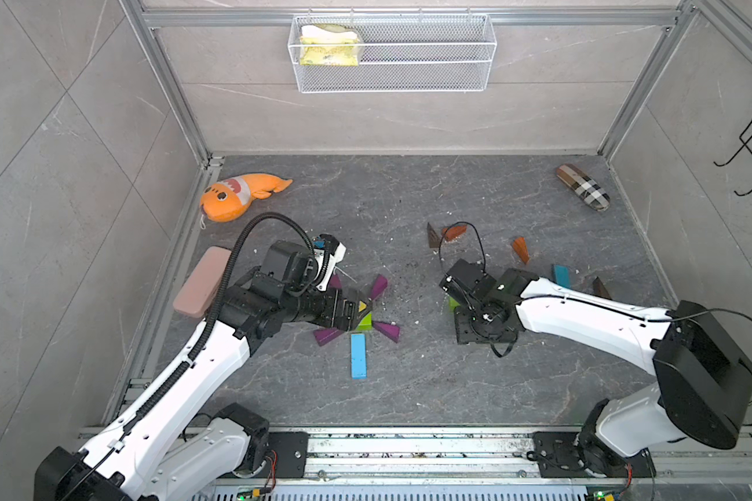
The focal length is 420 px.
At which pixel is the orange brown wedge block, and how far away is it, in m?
(519, 244), 1.013 m
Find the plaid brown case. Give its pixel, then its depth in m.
(588, 190), 1.106 m
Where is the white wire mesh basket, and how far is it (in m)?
(460, 58), 0.901 m
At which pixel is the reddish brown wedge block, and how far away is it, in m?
(453, 231), 1.056 m
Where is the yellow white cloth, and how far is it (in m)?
(327, 44), 0.885 m
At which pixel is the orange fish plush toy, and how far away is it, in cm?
(222, 201), 101.7 cm
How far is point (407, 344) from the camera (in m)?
0.884
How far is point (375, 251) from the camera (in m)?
1.018
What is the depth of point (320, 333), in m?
0.869
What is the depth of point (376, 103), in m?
1.133
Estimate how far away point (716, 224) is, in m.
0.881
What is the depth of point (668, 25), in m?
0.953
